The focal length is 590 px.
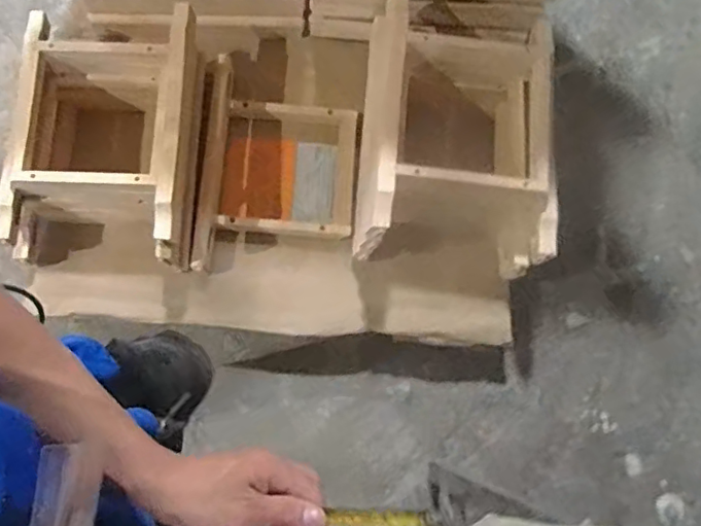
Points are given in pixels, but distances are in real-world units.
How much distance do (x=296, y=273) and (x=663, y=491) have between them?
0.906 metres

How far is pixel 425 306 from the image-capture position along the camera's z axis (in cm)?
128.1

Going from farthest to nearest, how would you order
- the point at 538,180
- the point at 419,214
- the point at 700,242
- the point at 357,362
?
the point at 700,242, the point at 357,362, the point at 419,214, the point at 538,180

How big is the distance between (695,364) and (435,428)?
0.579 metres

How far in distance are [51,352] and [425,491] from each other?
1.056 metres

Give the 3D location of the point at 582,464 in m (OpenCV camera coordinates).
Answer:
(0.495, 0.437, 1.375)

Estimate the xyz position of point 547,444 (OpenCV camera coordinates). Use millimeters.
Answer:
(425, 397, 1381)

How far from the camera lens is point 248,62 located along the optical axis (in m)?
1.351

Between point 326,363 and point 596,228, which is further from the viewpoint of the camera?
point 596,228

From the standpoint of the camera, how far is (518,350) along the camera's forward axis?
56.69 inches

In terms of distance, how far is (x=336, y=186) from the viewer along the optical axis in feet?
4.352

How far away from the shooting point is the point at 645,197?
155.6 centimetres

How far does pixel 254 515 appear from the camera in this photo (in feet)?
1.247

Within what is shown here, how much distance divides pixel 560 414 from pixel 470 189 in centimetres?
58.8

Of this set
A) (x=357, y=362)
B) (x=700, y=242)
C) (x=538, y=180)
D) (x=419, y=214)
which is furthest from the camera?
(x=700, y=242)

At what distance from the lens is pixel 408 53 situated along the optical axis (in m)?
1.142

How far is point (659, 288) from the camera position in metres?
1.480

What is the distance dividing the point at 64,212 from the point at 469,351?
2.986 ft

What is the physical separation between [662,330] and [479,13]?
2.694ft

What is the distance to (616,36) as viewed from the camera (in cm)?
162.4

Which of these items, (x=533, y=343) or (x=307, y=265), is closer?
(x=307, y=265)

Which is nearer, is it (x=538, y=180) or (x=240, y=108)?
(x=538, y=180)

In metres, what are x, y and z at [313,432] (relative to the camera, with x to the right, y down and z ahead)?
(-0.086, 0.377, 1.330)
